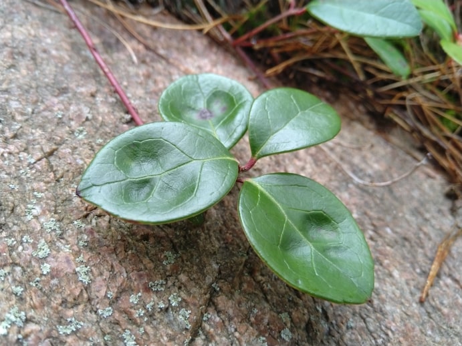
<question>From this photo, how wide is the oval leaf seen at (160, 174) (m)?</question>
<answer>0.016 m</answer>
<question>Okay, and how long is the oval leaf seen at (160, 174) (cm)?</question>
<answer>2.5 cm</answer>
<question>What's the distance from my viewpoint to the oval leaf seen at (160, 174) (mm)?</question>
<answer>89 mm</answer>
